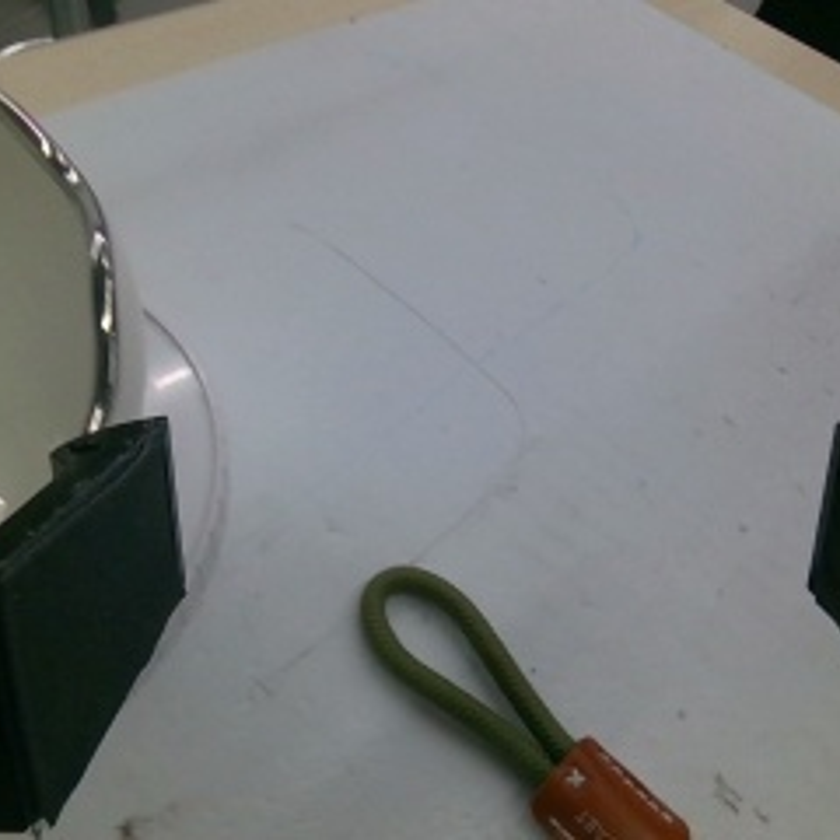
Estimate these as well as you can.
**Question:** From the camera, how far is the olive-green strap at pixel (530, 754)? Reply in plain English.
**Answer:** Measured from the camera, the olive-green strap at pixel (530, 754) is 7.3 inches away.

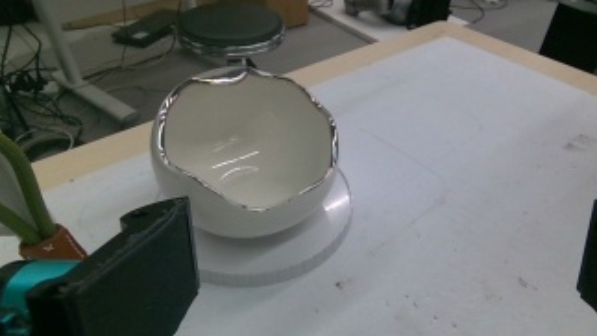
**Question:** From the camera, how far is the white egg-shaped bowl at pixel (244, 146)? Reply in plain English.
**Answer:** Measured from the camera, the white egg-shaped bowl at pixel (244, 146) is 13.3 inches away.

